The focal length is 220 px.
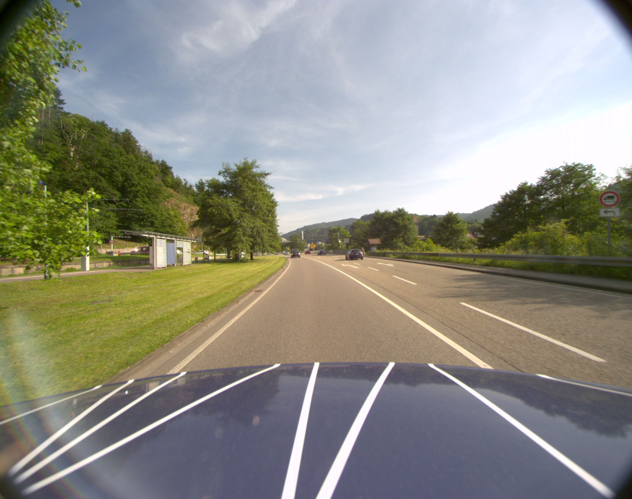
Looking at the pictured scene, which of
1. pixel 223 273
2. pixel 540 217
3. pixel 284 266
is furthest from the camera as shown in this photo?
pixel 540 217

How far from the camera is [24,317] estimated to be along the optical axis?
6545 mm

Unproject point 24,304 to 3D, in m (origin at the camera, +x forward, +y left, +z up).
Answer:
(7.98, 10.52, -1.88)

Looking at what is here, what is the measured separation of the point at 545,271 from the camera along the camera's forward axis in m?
9.61

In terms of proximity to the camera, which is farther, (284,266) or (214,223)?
(214,223)

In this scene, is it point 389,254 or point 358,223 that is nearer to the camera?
point 389,254

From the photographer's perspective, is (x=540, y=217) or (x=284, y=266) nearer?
(x=284, y=266)

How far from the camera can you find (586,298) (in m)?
6.07

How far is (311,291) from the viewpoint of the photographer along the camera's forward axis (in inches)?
356

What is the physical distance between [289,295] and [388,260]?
763 inches

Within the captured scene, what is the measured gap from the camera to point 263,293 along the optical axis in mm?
8943

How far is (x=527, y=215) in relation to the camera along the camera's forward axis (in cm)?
2848

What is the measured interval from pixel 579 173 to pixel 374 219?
36347mm

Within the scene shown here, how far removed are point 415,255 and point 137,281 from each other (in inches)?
914

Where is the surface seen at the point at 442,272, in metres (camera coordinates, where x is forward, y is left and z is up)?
(12.91, -7.29, -1.17)

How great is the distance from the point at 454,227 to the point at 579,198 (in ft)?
48.6

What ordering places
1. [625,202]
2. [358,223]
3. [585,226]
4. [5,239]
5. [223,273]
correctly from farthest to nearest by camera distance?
1. [358,223]
2. [585,226]
3. [223,273]
4. [625,202]
5. [5,239]

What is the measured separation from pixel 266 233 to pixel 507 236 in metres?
32.6

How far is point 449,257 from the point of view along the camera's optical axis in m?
17.0

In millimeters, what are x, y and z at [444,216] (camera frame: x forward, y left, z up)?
(41096, -23592, 6512)

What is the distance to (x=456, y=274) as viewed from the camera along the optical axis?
11711 millimetres

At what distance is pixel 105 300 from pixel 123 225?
74117 millimetres

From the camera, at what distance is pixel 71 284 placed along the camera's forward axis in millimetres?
11000
